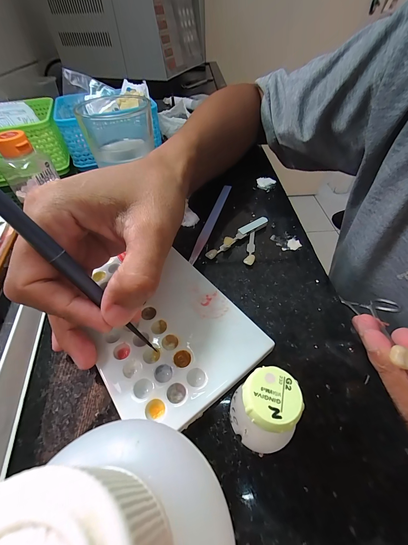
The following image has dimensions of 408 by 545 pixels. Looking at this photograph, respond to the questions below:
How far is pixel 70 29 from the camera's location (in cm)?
70.6

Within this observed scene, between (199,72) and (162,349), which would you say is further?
(199,72)

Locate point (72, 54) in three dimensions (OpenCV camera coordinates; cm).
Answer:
(-42.2, -70.0, 76.8)

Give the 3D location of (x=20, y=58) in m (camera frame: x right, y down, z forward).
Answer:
(-0.609, -0.707, 0.792)

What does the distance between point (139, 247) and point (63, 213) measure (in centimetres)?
3.8

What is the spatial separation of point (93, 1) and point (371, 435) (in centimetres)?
107.6

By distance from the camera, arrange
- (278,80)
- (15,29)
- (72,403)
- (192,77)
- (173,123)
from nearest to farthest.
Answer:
(72,403), (278,80), (173,123), (15,29), (192,77)

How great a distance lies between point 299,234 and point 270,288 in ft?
0.246

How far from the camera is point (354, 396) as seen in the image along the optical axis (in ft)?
0.448

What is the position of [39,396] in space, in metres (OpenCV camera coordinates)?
(-0.098, 0.074, 0.143)

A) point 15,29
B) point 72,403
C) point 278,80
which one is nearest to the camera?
point 72,403

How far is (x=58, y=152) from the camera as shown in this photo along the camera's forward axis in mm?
316

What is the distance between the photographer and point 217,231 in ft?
0.785

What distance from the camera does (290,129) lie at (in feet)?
0.855

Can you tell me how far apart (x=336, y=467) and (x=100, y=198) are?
0.580 feet

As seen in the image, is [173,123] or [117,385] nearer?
[117,385]

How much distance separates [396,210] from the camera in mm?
217

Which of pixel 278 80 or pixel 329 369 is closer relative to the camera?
pixel 329 369

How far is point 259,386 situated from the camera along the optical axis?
0.103 metres

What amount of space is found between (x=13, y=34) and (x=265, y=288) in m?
1.066

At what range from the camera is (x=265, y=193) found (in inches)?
11.30

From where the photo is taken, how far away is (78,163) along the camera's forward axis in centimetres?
32.7

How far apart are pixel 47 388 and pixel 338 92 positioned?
33.2 centimetres
